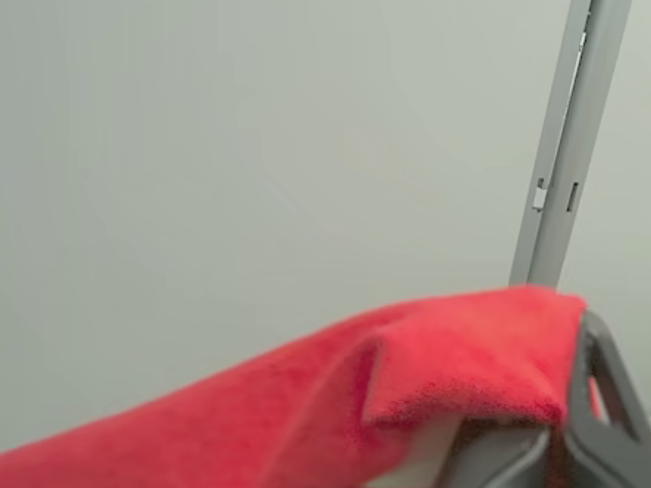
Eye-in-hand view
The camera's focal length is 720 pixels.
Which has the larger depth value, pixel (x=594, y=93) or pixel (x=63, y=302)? pixel (x=594, y=93)
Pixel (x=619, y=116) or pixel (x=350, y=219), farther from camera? pixel (x=619, y=116)
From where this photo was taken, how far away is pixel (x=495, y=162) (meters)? 0.712
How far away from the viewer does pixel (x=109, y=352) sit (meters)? 0.599
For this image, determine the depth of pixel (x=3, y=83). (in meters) 0.506
